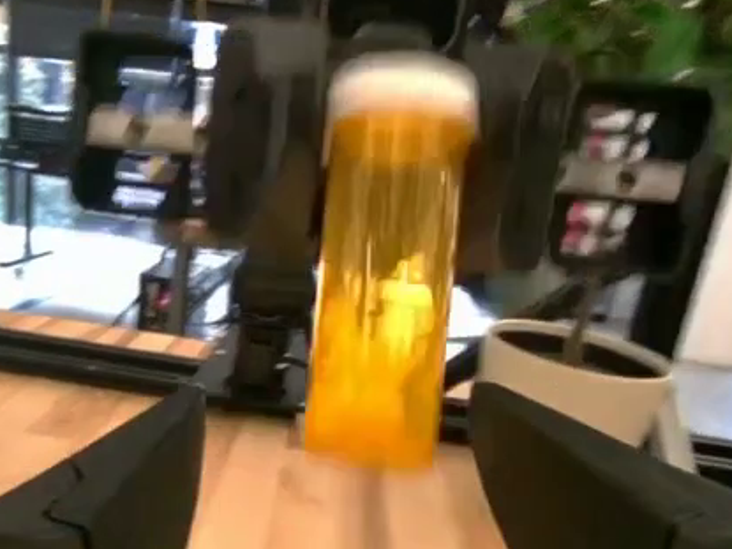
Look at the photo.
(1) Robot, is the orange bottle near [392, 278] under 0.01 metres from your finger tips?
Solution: no
